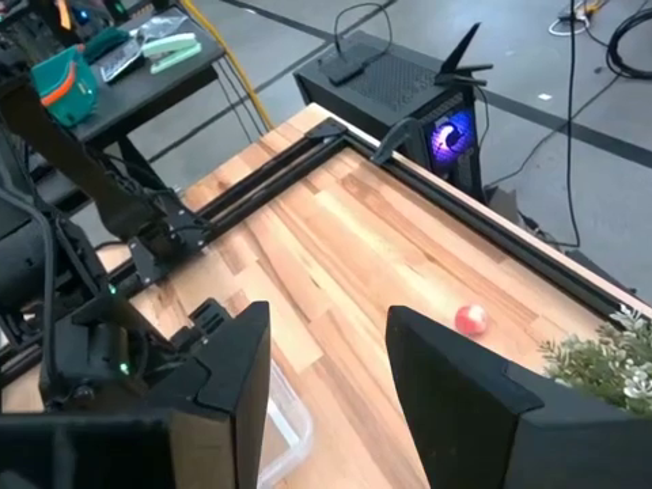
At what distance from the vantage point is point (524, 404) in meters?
0.06

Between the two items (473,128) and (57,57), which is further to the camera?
(473,128)

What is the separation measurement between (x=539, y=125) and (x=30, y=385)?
197.8cm

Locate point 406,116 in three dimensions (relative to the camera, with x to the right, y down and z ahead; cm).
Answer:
(19.1, -30.9, 108.4)

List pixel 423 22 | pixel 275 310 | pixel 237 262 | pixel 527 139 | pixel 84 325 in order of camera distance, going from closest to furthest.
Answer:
pixel 84 325 < pixel 275 310 < pixel 237 262 < pixel 527 139 < pixel 423 22

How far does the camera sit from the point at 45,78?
2.991 ft

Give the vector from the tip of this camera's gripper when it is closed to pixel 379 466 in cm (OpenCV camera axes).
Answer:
(5.4, 20.7, 34.3)

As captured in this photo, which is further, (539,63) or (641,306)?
(539,63)

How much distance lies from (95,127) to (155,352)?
0.69m

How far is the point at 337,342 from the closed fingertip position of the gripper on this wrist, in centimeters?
45.9

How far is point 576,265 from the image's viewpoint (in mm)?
522

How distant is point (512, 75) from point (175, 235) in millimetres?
2018

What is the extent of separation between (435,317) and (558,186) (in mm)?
1374

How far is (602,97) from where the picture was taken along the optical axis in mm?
1898

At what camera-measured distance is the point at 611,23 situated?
217.8 cm

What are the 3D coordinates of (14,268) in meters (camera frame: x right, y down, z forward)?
(-0.219, 0.017, 0.286)

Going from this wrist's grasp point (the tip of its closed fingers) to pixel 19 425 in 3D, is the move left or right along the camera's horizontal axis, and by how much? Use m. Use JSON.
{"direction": "left", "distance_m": 0.023}

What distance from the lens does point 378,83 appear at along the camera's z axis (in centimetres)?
122.1

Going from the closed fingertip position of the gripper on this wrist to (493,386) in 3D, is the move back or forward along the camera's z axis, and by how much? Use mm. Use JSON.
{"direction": "back", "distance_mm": 40}

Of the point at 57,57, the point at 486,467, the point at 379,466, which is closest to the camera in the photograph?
the point at 486,467

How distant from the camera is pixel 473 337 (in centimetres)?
51.4

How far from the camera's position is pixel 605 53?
2064 mm

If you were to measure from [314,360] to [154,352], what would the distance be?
22.7 cm

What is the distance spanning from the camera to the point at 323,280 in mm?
627

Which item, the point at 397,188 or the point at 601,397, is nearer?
the point at 601,397

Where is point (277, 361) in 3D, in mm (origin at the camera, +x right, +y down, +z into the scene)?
(-64, 152, 563)

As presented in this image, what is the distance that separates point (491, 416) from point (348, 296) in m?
0.53
